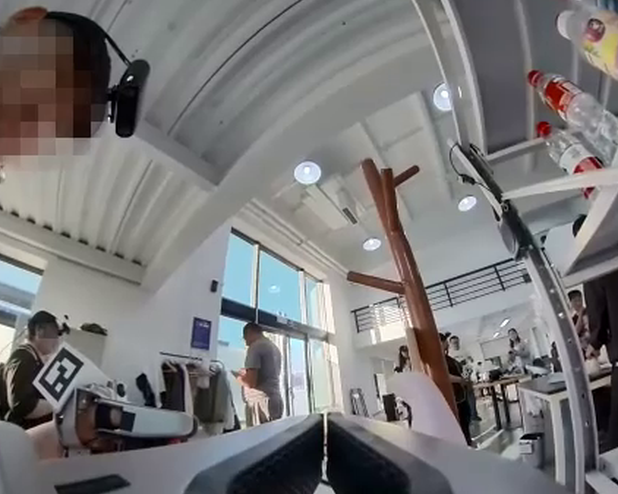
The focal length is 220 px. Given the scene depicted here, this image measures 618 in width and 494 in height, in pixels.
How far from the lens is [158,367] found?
2216 mm

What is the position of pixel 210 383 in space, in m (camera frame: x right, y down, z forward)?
(-1.389, 1.771, 2.502)

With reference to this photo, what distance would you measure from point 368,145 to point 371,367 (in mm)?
6203

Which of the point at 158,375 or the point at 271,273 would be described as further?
the point at 271,273

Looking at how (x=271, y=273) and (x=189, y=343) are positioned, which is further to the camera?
(x=271, y=273)

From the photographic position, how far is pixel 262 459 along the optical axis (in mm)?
52

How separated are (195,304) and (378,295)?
202.48 inches

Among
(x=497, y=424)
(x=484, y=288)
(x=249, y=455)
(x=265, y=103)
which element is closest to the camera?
(x=249, y=455)

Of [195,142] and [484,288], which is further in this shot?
[484,288]

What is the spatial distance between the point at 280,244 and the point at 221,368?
10.921 ft

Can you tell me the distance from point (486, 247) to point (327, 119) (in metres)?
6.25

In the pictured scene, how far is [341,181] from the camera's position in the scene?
4683mm

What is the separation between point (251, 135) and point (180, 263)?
1.59 m

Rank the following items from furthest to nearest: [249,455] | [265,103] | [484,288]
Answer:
[484,288] → [265,103] → [249,455]

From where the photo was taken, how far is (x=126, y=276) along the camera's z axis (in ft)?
8.32

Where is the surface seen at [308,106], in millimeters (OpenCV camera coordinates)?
(-15, -861, 1301)

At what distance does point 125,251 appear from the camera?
247.6 centimetres

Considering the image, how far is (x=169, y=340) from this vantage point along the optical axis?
2.68 metres

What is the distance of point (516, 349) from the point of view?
268.6cm

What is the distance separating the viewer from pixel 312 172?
4358mm

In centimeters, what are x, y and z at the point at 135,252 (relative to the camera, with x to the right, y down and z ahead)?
(-223.8, -2.3, 252.6)

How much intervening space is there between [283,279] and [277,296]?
0.53m

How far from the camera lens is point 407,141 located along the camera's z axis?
441.1 centimetres
